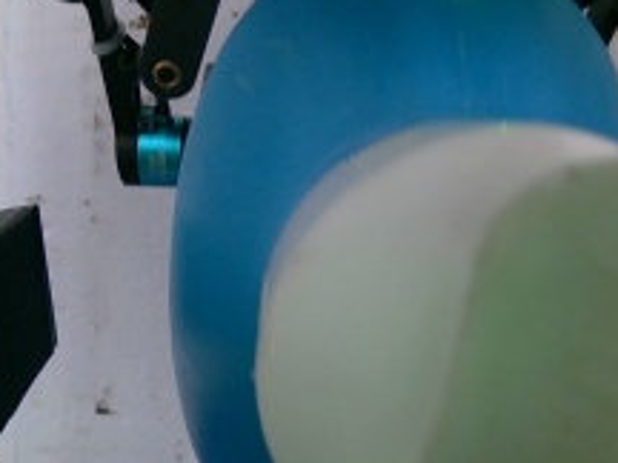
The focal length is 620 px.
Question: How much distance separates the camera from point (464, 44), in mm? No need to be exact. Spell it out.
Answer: seventy-five millimetres

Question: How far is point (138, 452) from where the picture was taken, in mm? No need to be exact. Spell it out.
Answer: two hundred ninety-five millimetres

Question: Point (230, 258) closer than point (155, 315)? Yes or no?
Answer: yes

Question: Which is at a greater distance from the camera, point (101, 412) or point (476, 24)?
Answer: point (101, 412)

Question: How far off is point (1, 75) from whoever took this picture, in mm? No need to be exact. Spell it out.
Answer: two hundred seventy-three millimetres

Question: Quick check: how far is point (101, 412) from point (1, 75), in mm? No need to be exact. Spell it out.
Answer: one hundred sixty-two millimetres

